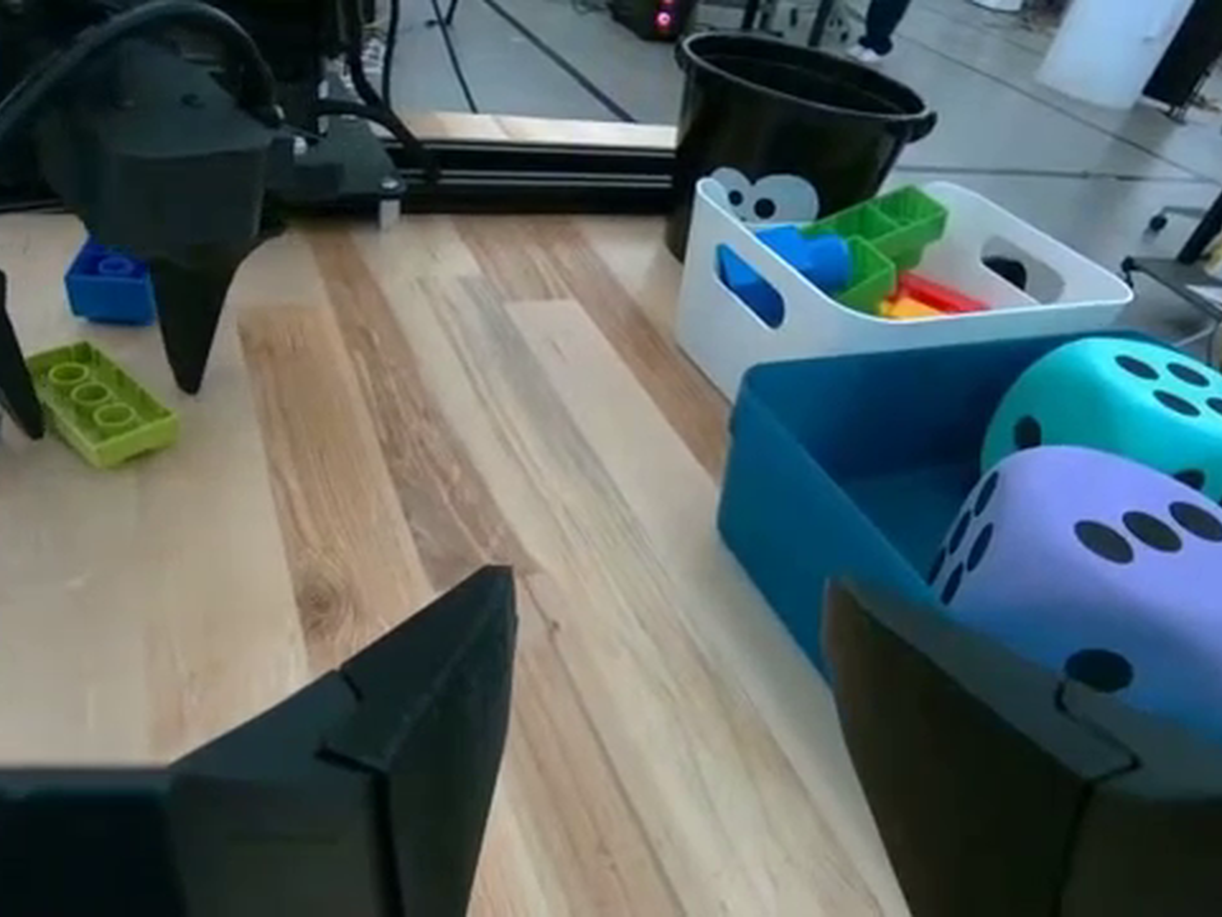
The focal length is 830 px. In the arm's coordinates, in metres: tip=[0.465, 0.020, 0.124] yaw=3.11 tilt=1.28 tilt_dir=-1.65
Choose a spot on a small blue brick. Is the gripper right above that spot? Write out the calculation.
Small blue brick: at (110, 276)
Going straight down, the gripper lands: below the picture
Gap right in the picture ≈ -0.202 m
Gap up in the picture ≈ 0.249 m
Picture right, in the arm's axes = (cos(yaw), sin(yaw)) = (cos(3.11), sin(3.11)) = (-1.000, 0.032)
Picture up, in the arm's axes = (-sin(yaw), cos(yaw)) = (-0.032, -1.000)
Move = gap right * picture right + gap up * picture up = -0.202 * (-1.000, 0.032) + 0.249 * (-0.032, -1.000) = (0.194, -0.255) m
New position = tip + move = (0.465, 0.020) + (0.194, -0.255) = (0.659, -0.235) m
Length of the move = sqrt(0.194^2 + (-0.255)^2) = 0.320 m
Lined up (within 0.02 m)? 0.320 >= 0.02, so no
